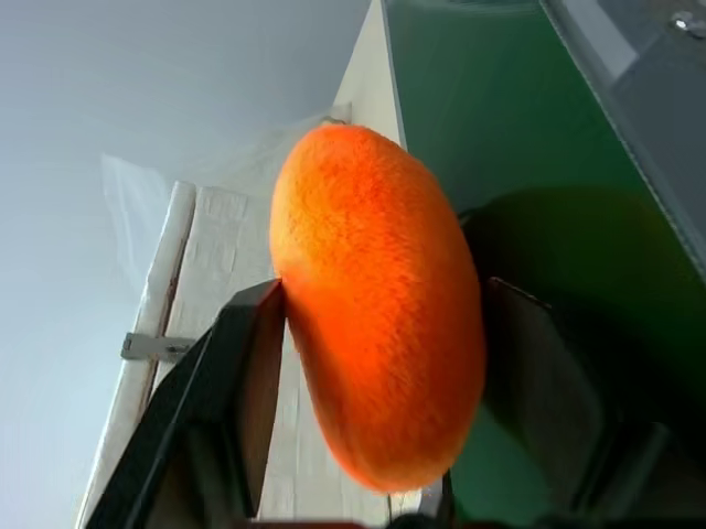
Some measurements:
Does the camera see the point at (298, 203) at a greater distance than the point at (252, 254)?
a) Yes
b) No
b
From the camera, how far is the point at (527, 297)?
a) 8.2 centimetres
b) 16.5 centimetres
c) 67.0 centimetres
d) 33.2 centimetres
a
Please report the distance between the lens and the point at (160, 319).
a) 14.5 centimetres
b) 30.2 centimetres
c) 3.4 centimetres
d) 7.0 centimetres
b
